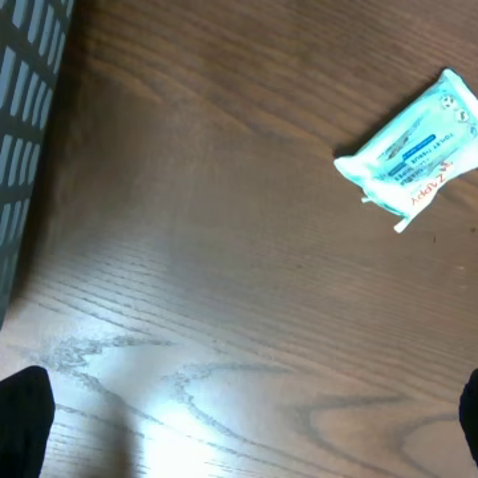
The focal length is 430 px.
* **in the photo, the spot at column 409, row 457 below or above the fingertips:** Below
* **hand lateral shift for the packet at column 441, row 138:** Right 5.9in
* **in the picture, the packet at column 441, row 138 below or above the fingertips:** Above
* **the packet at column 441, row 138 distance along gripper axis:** 10.7in
